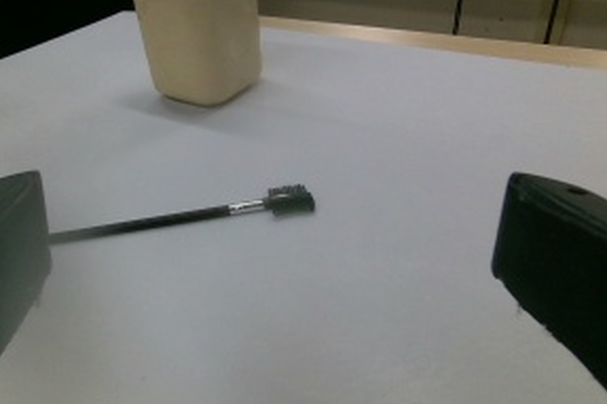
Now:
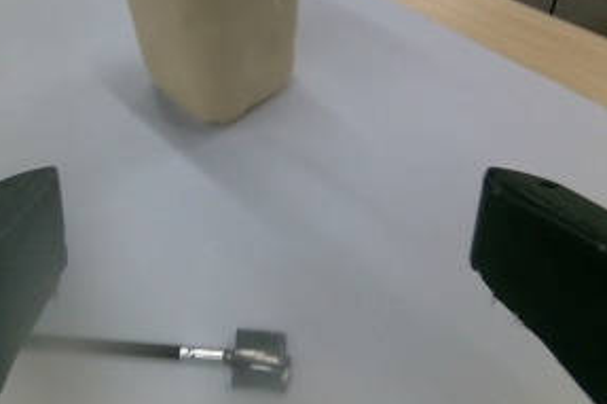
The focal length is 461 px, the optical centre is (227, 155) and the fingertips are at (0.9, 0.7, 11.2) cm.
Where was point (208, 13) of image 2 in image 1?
[203, 5]
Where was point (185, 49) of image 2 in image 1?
[188, 38]
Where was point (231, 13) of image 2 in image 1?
[217, 6]
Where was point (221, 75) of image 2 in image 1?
[214, 56]
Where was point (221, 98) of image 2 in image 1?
[214, 78]
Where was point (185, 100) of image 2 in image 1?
[186, 91]
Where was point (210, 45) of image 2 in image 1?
[206, 30]
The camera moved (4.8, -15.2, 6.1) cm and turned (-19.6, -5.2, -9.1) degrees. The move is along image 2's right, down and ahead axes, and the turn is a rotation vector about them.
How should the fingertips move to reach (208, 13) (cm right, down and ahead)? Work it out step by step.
Same point in image 1: (203, 5)
Lens distortion: small
Without the rotation = (203, 5) rotated by (19.6, 5.2, 9.1) degrees = (288, -199)
Shift in y = -199 − 13 = -212 px
Pixels from centre = -199 − 155 = -354 px
Depth = (focal length × move down − pixels from centre × move ahead) / shift = (461 × (-15.2) − (-354) × 6.1) / (-212) = (-7007.2 − (-2159.4)) / (-212) = -4847.8 / (-212) = 22.9 cm
Right of the camera = (x − centre x) × depth / focal length = (208 − 227) × 22.9 / 461 = -0.9 cm
Down from the camera = (y − centre y) × depth / focal length = (13 − 155) × 22.9 / 461 = -7.1 cm
From the fingertips = (right, down, depth) − fingertips = (-0.9, -7.1, 22.9) − (0.9, 0.7, 11.2) = (-1.8, -7.8, 11.7) cm
If I closed now, would that point be between the fingertips? no
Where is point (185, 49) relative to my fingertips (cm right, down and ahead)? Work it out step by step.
Same point in image 1: (188, 38)
Lens distortion: small
Without the rotation = (188, 38) rotated by (19.6, 5.2, 9.1) degrees = (263, -155)
Shift in y = -155 − 49 = -204 px
Pixels from centre = -155 − 155 = -310 px
Depth = (focal length × move down − pixels from centre × move ahead) / shift = (461 × (-15.2) − (-310) × 6.1) / (-204) = (-7007.2 − (-1891)) / (-204) = -5116.2 / (-204) = 25.1 cm
Right of the camera = (x − centre x) × depth / focal length = (185 − 227) × 25.1 / 461 = -2.3 cm
Down from the camera = (y − centre y) × depth / focal length = (49 − 155) × 25.1 / 461 = -5.8 cm
From the fingertips = (right, down, depth) − fingertips = (-2.3, -5.8, 25.1) − (0.9, 0.7, 11.2) = (-3.2, -6.5, 13.9) cm
If I closed now, would that point be between the fingertips? no
